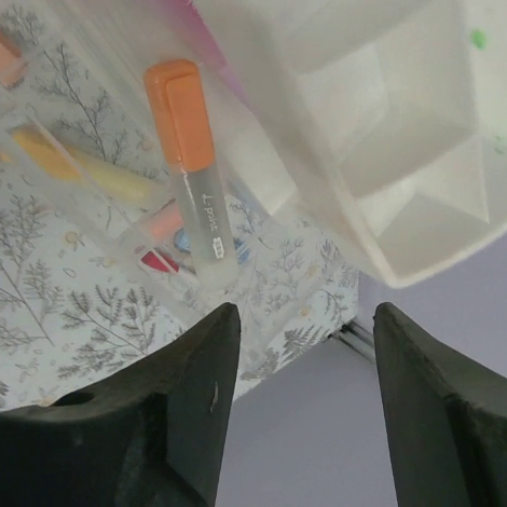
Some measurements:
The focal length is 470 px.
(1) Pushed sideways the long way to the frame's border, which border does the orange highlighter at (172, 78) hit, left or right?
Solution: right
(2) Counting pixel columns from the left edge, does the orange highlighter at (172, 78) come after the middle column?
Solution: no
